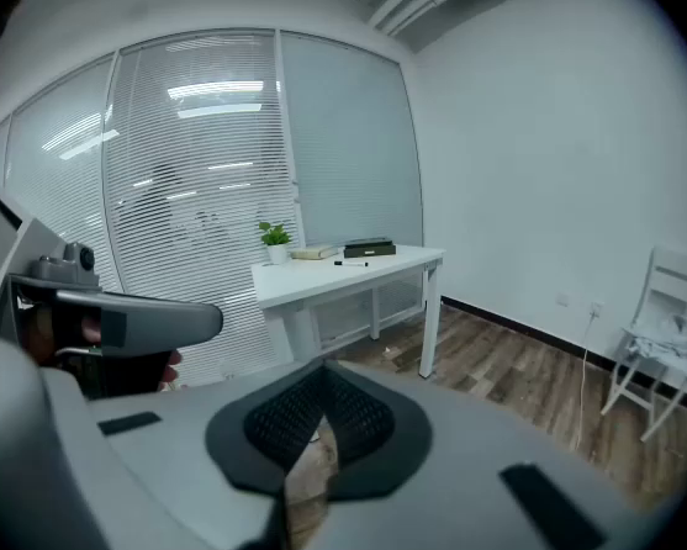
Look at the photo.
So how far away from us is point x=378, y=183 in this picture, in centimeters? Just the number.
125.4
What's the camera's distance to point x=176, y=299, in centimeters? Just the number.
77.7
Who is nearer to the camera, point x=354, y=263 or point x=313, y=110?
point x=354, y=263
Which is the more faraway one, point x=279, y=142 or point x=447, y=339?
point x=447, y=339
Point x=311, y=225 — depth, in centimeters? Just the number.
108.8
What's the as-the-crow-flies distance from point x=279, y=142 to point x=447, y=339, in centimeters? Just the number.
169.2
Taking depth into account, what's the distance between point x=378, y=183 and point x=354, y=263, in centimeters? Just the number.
86.2
